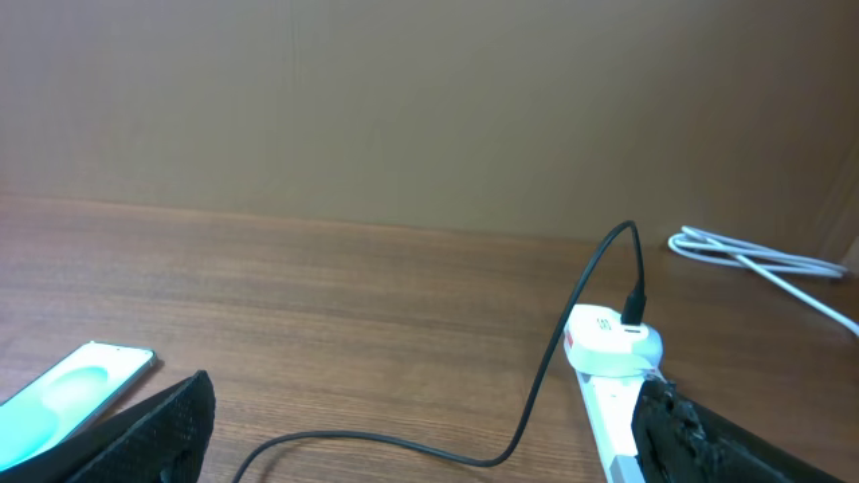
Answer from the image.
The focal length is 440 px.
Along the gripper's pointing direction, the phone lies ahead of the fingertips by 17 centimeters.
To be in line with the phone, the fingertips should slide 26 centimeters left.
